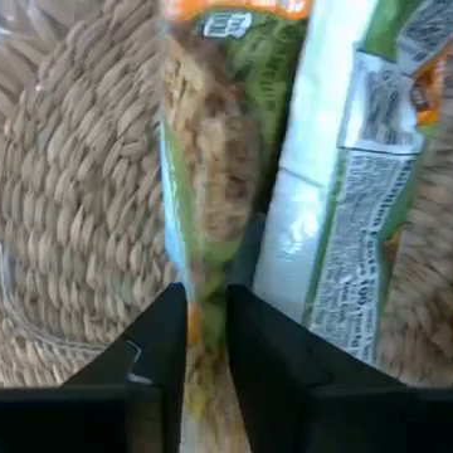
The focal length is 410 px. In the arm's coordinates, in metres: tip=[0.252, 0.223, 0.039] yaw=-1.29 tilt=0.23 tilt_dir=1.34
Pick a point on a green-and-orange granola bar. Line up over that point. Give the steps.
Green-and-orange granola bar: pixel (205, 176)
Where the gripper would land: (206, 301)
Gap right in the image ≈ 0.000 m
Gap up in the image ≈ 0.034 m
Image right, in the arm's axes = (cos(yaw), sin(yaw)) = (cos(-1.29), sin(-1.29)) = (0.277, -0.961)
Image up, in the arm's axes = (-sin(yaw), cos(yaw)) = (0.961, 0.277)
Move = gap right × image right + gap up × image up = 0.000 × (0.277, -0.961) + 0.034 × (0.961, 0.277) = (0.033, 0.009) m
Target = tip + move = (0.252, 0.223) + (0.033, 0.009) = (0.285, 0.232) m
Distance to move = √(0.033² + 0.009²) = 0.034 m
Already lined up (within 0.02 m)? 0.034 ≥ 0.02, so no
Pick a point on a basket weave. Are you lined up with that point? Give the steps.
Basket weave: pixel (14, 189)
Where the gripper would land: (206, 301)
Gap right in the image ≈ -0.068 m
Gap up in the image ≈ 0.026 m
Image right, in the arm's axes = (cos(yaw), sin(yaw)) = (cos(-1.29), sin(-1.29)) = (0.277, -0.961)
Image up, in the arm's axes = (-sin(yaw), cos(yaw)) = (0.961, 0.277)
Move = gap right × image right + gap up × image up = -0.068 × (0.277, -0.961) + 0.026 × (0.961, 0.277) = (0.006, 0.073) m
Target = tip + move = (0.252, 0.223) + (0.006, 0.073) = (0.258, 0.296) m
Distance to move = √(0.006² + 0.073²) = 0.073 m
Lined up (within 0.02 m)? 0.073 ≥ 0.02, so no
